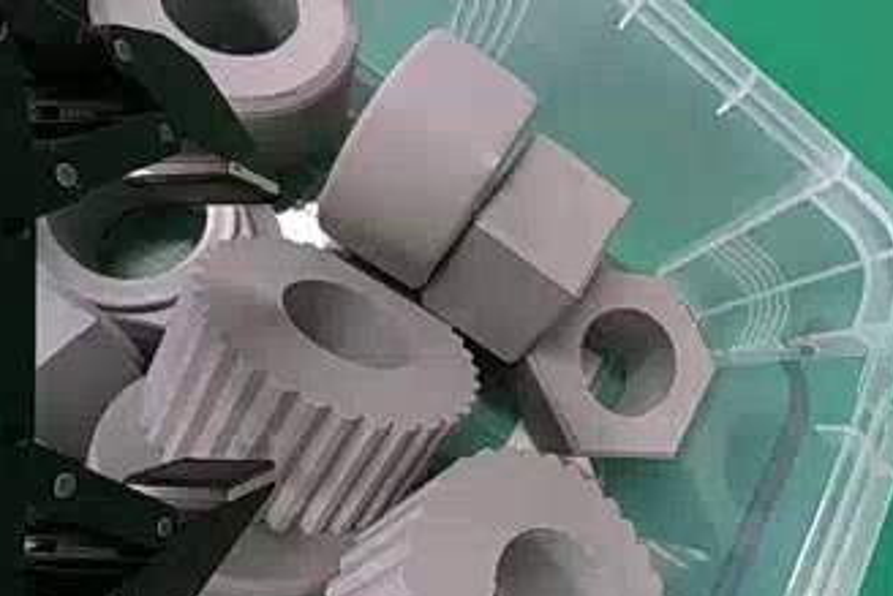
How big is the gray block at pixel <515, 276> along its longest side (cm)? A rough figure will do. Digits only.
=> 8
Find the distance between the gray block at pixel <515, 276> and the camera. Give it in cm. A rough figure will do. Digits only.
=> 22
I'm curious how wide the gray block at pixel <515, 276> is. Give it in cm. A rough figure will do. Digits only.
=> 5
